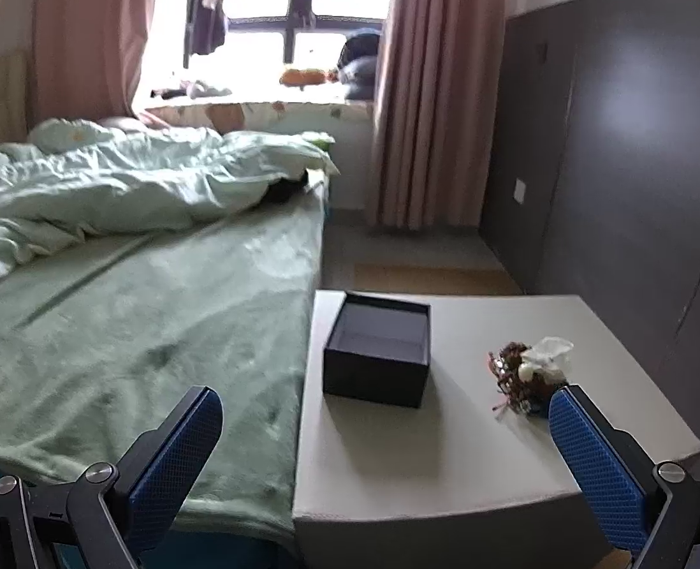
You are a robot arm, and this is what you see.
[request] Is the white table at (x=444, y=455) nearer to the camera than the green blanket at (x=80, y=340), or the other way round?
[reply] It looks like the white table is nearer.
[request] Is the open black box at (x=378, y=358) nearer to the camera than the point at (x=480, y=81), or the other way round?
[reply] It looks like the open black box at (x=378, y=358) is nearer.
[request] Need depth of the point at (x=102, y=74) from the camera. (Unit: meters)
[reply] It's 1.508 meters away.
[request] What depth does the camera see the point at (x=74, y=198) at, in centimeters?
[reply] 69.9 centimeters from the camera.
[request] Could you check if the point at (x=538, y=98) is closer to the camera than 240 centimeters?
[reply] yes
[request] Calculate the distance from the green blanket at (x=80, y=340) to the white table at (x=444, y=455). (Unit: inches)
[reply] ~17.9 inches
